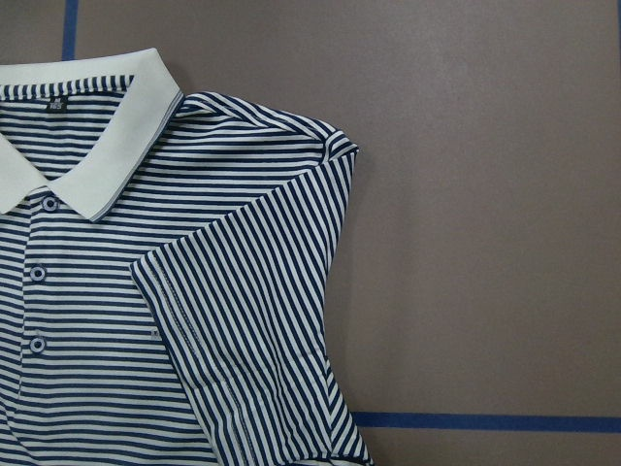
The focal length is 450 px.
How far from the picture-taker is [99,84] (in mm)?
321

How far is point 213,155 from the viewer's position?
31.7 cm

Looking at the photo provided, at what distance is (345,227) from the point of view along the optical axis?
1.018 feet

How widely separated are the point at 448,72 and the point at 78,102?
26.6 cm

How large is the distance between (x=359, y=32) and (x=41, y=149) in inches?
9.76

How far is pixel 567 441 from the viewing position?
0.287m

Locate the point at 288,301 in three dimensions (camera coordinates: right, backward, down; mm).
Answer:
(-15, -298, 46)

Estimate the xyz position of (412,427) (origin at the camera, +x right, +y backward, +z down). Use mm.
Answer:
(66, -294, 129)

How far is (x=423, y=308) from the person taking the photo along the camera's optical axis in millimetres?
301

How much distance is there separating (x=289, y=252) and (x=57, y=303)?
16.5cm

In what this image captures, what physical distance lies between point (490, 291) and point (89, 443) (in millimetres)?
290

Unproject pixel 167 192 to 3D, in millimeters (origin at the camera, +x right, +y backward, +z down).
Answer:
(-102, -319, -28)

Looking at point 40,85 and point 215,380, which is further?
point 40,85

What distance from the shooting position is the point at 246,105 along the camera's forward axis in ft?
1.040

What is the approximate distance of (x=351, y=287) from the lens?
1.004 feet

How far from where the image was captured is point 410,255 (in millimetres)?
305

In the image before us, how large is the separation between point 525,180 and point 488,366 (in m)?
0.127

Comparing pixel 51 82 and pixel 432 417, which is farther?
pixel 51 82

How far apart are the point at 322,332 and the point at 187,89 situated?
0.199 metres

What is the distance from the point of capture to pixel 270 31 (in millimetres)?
327

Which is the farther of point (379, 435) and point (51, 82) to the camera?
point (51, 82)
